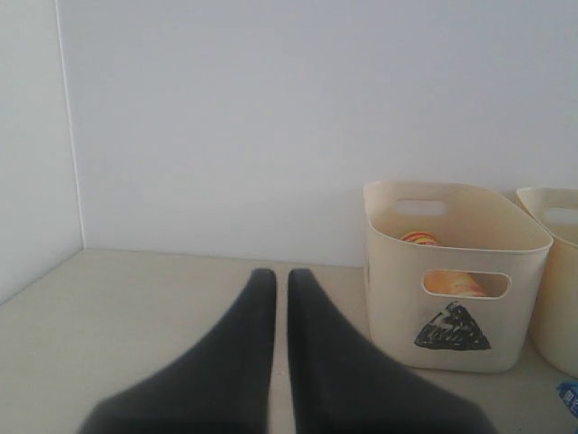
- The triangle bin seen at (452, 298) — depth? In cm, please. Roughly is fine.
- Estimated at 44 centimetres.
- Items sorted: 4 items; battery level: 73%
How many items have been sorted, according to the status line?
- 4 items
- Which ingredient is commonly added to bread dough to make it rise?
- Yeast
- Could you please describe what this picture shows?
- The picture shows a pale surface in front of a plain white wall, with two cream-coloured bins on the right, a small blue item near the right edge, and dark, blurred gripper fingers in the foreground.
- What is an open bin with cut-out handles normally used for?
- It is normally used for storing and carrying loose items.
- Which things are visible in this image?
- Two cream bins, an orange-and-yellow item, a blue item, a pale surface, white walls and dark gripper fingers are visible.
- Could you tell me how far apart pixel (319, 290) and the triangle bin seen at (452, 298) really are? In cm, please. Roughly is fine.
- roughly 37 centimetres
